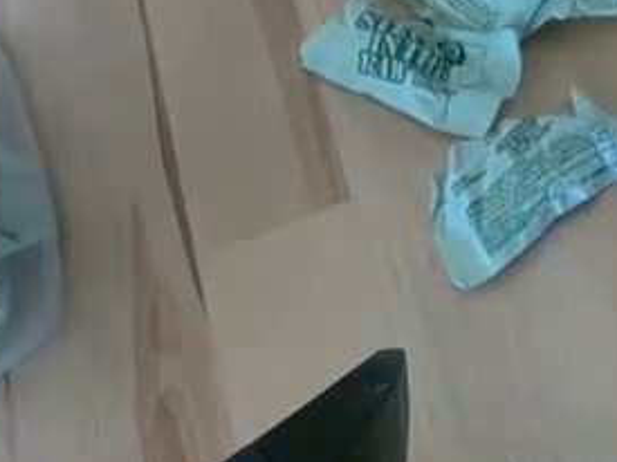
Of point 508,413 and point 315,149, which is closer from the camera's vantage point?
point 508,413

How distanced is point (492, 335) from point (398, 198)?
42 millimetres

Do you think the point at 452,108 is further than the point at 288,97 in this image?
No

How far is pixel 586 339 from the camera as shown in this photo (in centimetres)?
15.4

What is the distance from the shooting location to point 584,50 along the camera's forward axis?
17.6 cm

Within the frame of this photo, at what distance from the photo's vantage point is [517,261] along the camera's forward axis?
0.166m

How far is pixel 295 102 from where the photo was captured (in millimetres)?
202

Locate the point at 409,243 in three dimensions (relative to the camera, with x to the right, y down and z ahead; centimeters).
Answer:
(2.5, 0.3, 17.7)

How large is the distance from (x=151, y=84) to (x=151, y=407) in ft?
0.295

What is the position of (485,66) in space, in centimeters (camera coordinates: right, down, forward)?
(4.4, -4.1, 17.8)

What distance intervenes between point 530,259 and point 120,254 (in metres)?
0.107

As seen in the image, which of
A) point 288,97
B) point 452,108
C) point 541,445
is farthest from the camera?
point 288,97

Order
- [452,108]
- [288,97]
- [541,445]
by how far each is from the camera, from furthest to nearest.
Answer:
[288,97]
[452,108]
[541,445]

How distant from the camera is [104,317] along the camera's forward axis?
200mm

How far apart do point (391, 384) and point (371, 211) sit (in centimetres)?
9.5

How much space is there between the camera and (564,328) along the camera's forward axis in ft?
0.514

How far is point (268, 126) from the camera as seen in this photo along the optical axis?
202 mm

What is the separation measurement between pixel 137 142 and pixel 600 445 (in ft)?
0.476

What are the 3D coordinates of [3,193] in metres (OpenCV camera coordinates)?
(-0.072, -0.009, 0.199)

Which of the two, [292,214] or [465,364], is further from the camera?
[292,214]

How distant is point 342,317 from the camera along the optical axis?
0.177 metres

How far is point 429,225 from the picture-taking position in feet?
0.579

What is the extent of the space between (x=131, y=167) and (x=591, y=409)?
0.449 ft
